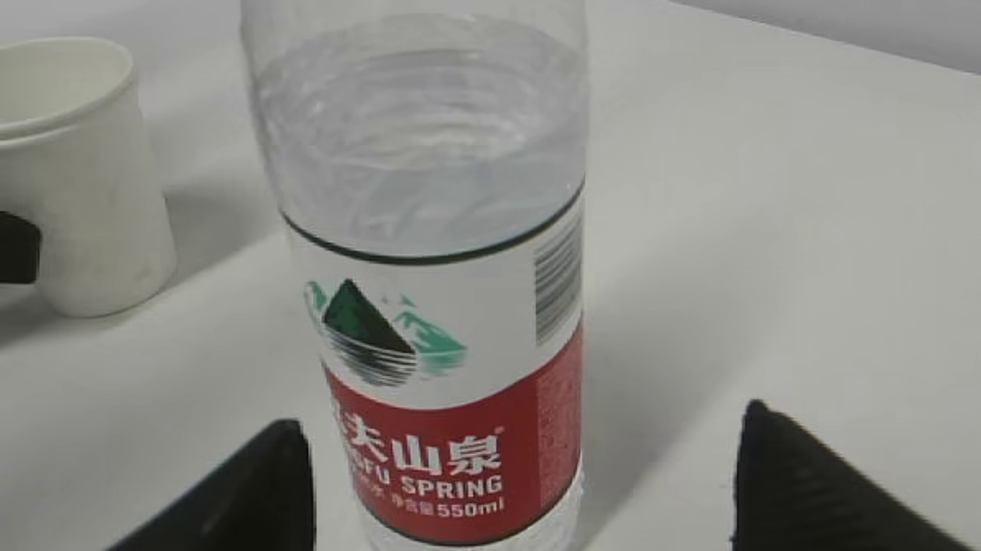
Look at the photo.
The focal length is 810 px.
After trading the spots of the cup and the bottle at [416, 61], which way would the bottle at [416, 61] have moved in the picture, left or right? left
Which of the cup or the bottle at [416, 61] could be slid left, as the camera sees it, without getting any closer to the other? the cup
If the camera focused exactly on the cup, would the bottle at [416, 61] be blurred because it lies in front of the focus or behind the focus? in front of the focus
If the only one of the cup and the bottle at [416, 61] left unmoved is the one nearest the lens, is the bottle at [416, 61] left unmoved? yes
